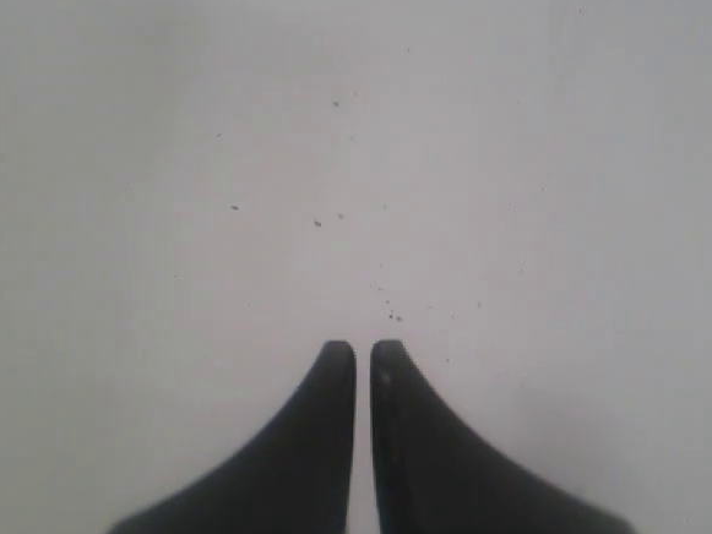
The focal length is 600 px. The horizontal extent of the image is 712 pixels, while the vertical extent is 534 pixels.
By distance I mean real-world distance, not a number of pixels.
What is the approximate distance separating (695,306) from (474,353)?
242mm

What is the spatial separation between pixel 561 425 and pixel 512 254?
189mm

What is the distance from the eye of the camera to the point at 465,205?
2.126 feet

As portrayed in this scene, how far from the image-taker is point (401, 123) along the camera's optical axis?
0.649 m

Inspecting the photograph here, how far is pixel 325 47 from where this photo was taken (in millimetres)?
649

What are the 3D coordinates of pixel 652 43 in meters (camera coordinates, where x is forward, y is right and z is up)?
(0.667, 0.332, 0.251)

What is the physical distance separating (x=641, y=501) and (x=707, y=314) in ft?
0.693

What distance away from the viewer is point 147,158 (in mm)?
642

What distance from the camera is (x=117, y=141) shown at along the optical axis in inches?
25.26

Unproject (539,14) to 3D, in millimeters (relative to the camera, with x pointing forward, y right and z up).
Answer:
(661, 204, 281)

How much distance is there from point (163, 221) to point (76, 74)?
180 mm

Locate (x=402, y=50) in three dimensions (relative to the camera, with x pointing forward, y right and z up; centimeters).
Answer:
(65.2, 5.1, 23.7)

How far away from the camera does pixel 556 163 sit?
655 mm

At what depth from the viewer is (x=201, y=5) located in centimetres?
64.7

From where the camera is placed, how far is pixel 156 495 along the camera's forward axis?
660 millimetres

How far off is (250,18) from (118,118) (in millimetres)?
176

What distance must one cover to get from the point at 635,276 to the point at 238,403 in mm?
446

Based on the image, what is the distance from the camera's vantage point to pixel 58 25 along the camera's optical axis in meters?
0.643
